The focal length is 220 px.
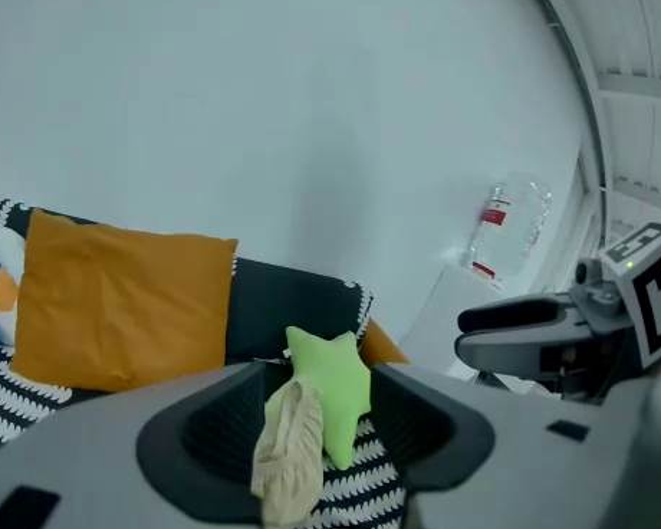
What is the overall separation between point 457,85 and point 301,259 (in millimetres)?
848

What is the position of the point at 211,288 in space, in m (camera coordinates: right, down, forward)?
(-0.257, 0.053, 0.431)

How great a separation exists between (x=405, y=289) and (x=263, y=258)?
1.918 feet

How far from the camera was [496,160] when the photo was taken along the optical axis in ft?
2.576

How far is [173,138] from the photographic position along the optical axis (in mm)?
407

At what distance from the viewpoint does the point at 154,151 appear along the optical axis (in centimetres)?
40.1

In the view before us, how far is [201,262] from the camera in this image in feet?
1.380

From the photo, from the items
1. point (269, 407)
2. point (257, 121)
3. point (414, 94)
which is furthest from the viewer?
point (414, 94)

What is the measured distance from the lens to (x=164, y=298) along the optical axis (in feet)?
1.172

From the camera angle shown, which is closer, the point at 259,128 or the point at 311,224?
the point at 259,128

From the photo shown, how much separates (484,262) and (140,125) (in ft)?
4.079

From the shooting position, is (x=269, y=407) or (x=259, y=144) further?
(x=259, y=144)

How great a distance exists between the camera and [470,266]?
2.836 ft

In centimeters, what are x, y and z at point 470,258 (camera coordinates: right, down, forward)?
(61.9, -2.6, 87.8)

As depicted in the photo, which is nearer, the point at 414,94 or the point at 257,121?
the point at 257,121

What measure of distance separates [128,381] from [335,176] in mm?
709

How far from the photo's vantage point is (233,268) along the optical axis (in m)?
0.541

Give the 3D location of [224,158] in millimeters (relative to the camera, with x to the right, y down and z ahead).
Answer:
(-263, -267, 475)

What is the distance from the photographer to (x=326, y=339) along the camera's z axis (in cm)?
67.2

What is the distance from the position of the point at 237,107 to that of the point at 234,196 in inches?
9.02

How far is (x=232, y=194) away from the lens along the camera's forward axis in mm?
517

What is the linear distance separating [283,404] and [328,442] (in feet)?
0.424

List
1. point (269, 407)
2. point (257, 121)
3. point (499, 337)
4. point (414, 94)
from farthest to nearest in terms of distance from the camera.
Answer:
point (414, 94) > point (257, 121) > point (269, 407) > point (499, 337)
